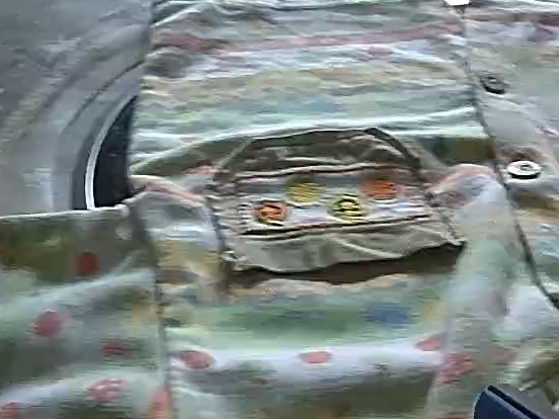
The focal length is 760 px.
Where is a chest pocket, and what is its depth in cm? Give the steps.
Pixel: (310, 200)
Edge pixels: (212, 214), (426, 184)
Size in pixels = √((426 − 212)² + (214 − 184)²) = 216 px
Physical size ≈ 8.2 cm
Depth = focal length × physical size / size in pixels = 760 × 8.2 / 216 = 28.9 cm
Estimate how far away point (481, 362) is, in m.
0.193
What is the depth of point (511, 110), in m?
0.318
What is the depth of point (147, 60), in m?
0.358
